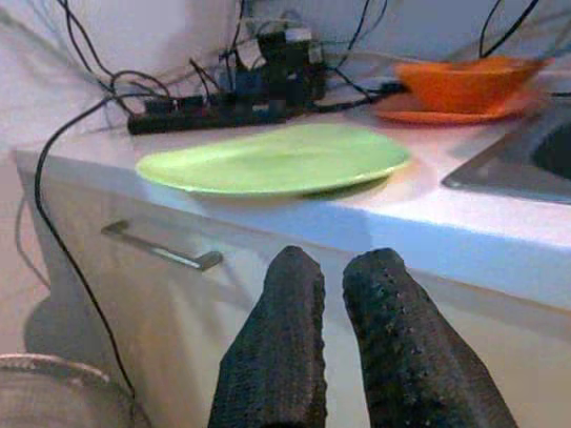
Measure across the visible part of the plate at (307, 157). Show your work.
Physical span: about 21.6 cm
Edge pixels: (147, 178), (402, 146)
Span in the image = sqrt((402 - 147)^2 + (178 - 146)^2) = 257 px
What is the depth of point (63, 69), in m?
0.704
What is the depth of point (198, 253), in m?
0.457
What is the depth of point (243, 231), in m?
0.381
